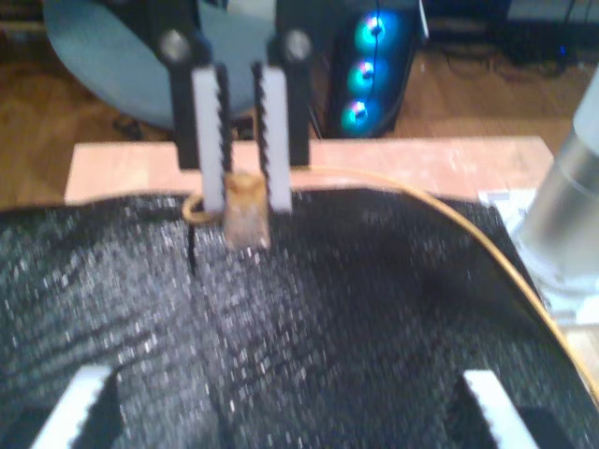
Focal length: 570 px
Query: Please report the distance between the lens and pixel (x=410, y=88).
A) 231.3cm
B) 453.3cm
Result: A)
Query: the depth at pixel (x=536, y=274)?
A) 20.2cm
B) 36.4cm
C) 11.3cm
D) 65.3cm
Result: D)
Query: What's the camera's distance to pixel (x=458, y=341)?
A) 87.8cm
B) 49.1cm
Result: B)
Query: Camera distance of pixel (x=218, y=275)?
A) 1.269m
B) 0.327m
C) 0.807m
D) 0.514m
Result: D)
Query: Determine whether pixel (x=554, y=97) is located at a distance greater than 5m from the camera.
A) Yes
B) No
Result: B)
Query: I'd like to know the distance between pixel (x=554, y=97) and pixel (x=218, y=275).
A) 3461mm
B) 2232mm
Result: B)
